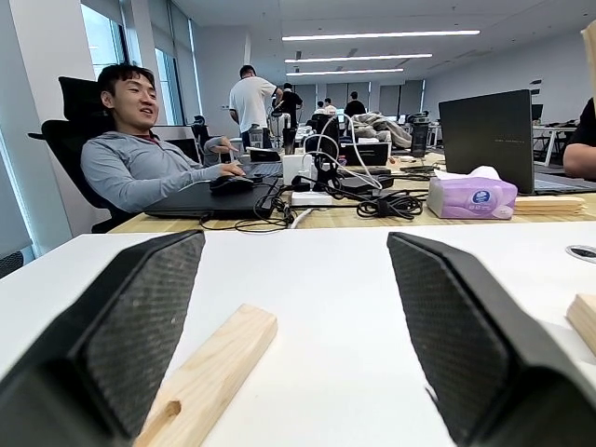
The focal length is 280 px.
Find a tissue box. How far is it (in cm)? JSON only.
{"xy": [470, 197], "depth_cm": 51.5}
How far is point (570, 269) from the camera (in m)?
0.326
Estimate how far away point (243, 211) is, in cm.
56.4
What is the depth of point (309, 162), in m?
0.721
